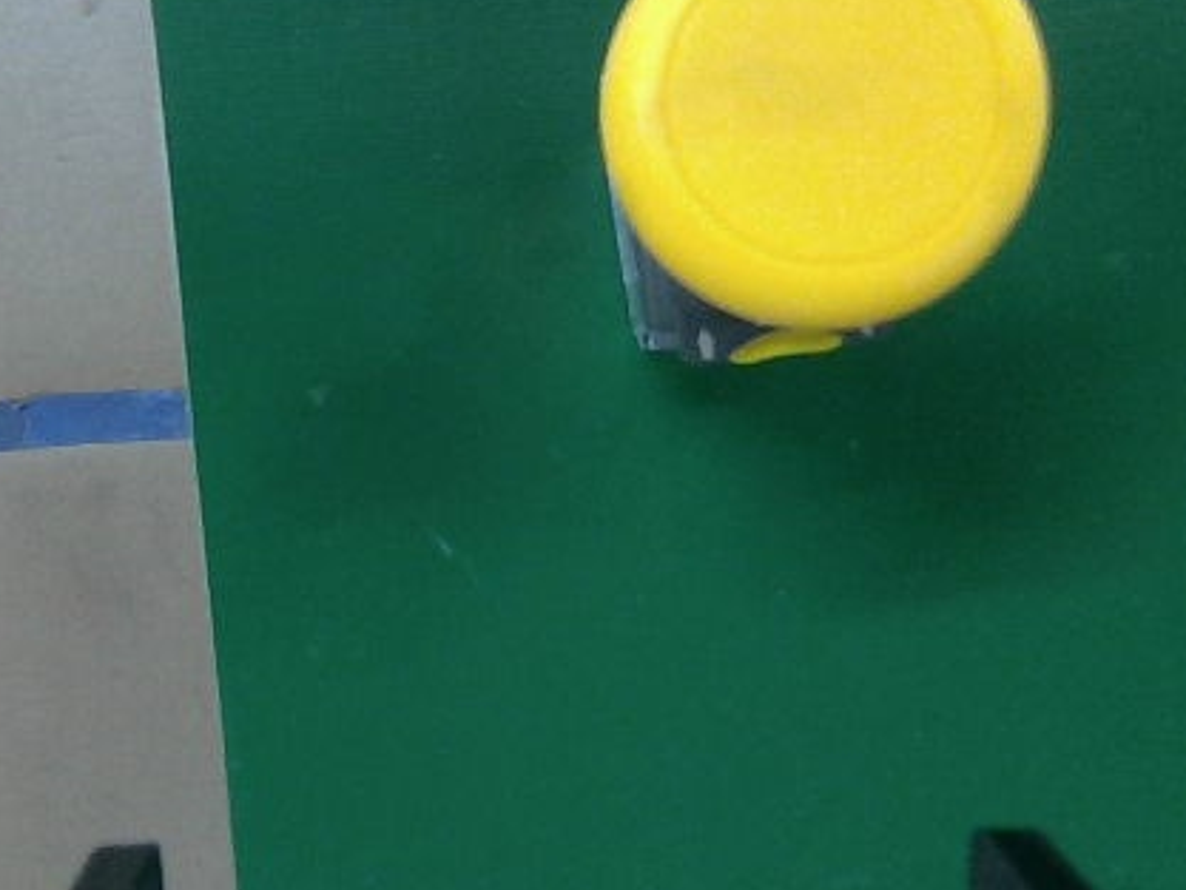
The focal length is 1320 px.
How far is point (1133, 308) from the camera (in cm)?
18.1
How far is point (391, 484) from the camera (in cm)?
18.6
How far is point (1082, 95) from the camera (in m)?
0.181
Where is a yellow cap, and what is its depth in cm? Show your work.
Position in the image: (826, 83)
Edge pixels: (601, 106), (1048, 106)
Size in the image = 1048 - 601 = 447 px
Physical size: about 4.4 cm
Distance = focal length * physical size / size in the image = 1320 * 4.4 / 447 = 13.0 cm
